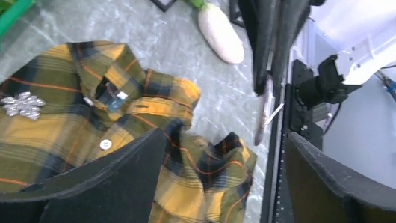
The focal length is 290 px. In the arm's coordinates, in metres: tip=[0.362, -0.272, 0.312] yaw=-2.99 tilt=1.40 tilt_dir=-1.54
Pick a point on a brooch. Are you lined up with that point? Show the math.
Brooch: at (22, 105)
Spot straight below the gripper: (94, 205)
Error right in the picture ≈ -0.108 m
Error up in the picture ≈ 0.097 m
Picture right, in the arm's axes = (cos(yaw), sin(yaw)) = (cos(-2.99), sin(-2.99)) = (-0.989, -0.151)
Picture up, in the arm's axes = (-sin(yaw), cos(yaw)) = (0.151, -0.989)
Move = error right × picture right + error up × picture up = -0.108 × (-0.989, -0.151) + 0.097 × (0.151, -0.989) = (0.121, -0.080) m
Target = tip + move = (0.362, -0.272) + (0.121, -0.080) = (0.483, -0.352) m
Length of the move = √(0.121² + (-0.080)²) = 0.145 m
Lined up (within 0.02 m)? 0.145 ≥ 0.02, so no
